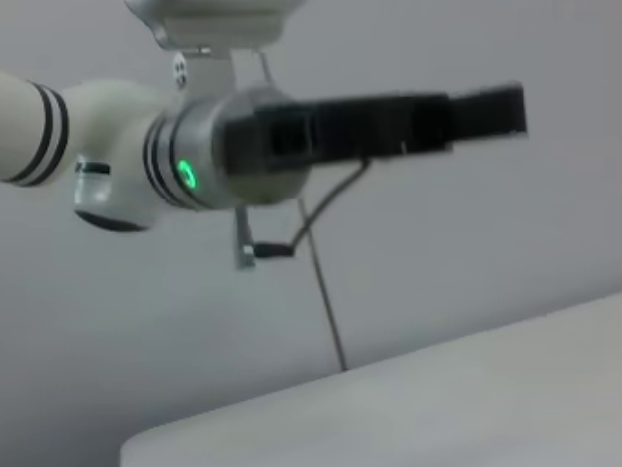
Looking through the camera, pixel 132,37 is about 33.7 inches away.
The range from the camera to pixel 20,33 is 33.1 inches.
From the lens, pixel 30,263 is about 34.2 inches away.
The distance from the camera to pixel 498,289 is 36.9 inches.
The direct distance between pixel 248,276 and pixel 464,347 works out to 7.2 inches.
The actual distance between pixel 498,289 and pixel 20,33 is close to 17.3 inches.
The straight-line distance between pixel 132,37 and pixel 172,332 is 9.4 inches.
